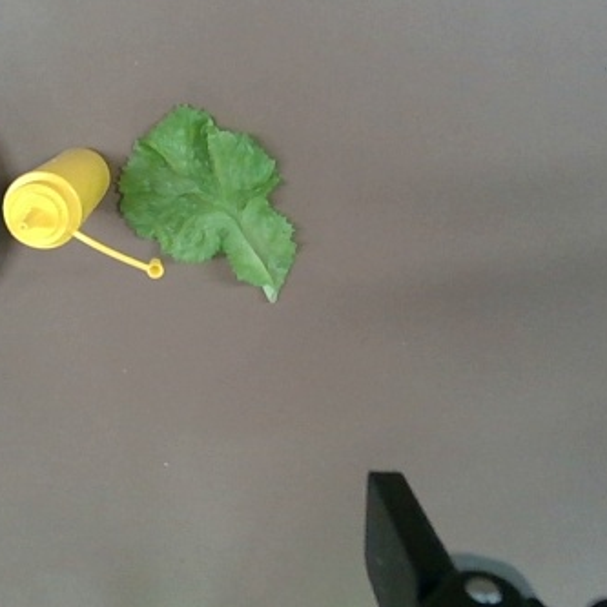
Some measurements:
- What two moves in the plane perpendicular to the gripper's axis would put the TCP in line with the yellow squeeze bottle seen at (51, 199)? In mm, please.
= left: 80 and up: 49
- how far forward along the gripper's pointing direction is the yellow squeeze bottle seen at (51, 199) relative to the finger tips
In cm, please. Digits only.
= 25.5
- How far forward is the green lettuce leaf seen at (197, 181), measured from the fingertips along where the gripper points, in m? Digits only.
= 0.391
